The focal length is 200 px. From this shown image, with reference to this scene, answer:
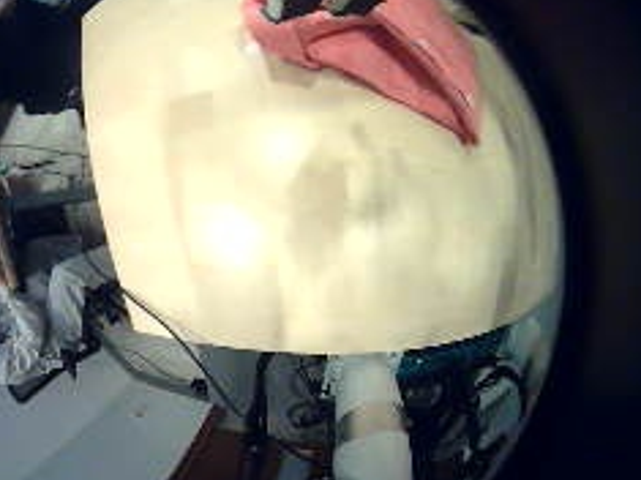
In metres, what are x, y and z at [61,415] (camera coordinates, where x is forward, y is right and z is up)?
(0.281, -1.631, -1.434)

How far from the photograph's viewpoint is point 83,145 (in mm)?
701

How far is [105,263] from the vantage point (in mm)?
581

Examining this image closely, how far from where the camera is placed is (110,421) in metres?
0.576

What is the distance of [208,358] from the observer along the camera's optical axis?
1.565 feet

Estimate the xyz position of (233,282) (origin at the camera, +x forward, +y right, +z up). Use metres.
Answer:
(0.253, -0.111, -0.057)

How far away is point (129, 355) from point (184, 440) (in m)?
0.960

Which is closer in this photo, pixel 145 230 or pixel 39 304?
pixel 145 230

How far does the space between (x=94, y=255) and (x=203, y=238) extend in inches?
36.35

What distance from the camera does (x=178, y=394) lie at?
1.112 metres

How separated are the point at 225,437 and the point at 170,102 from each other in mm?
1801

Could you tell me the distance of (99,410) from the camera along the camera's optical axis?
0.589 metres

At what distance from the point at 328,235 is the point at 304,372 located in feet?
1.076

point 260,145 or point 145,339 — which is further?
point 145,339

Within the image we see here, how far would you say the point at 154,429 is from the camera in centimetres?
73.0

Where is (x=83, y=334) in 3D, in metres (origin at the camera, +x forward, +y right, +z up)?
(0.514, -1.231, -0.563)

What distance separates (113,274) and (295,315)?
1.011 m

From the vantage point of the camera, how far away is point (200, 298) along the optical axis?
0.832 feet

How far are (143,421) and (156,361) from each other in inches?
20.36

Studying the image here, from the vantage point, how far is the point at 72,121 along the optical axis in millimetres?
626

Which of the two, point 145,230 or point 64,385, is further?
point 64,385
